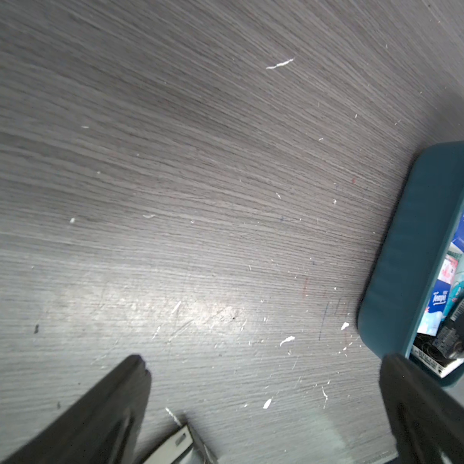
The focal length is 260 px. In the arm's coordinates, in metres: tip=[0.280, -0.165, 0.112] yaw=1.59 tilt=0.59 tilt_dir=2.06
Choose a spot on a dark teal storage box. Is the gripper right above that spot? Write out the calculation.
Dark teal storage box: pixel (444, 169)
Spot straight below the gripper: (185, 275)
Offset right in the picture ≈ 0.227 m
Offset up in the picture ≈ 0.064 m
Picture right, in the arm's axes = (cos(yaw), sin(yaw)) = (cos(1.59), sin(1.59)) = (-0.019, 1.000)
Picture up, in the arm's axes = (-sin(yaw), cos(yaw)) = (-1.000, -0.019)
Move = offset right · picture right + offset up · picture up = 0.227 · (-0.019, 1.000) + 0.064 · (-1.000, -0.019) = (-0.068, 0.226) m
Goal = tip + move = (0.280, -0.165) + (-0.068, 0.226) = (0.212, 0.061) m
Length of the move = √((-0.068)² + 0.226²) = 0.236 m
Lined up (within 0.02 m)? 0.236 ≥ 0.02, so no
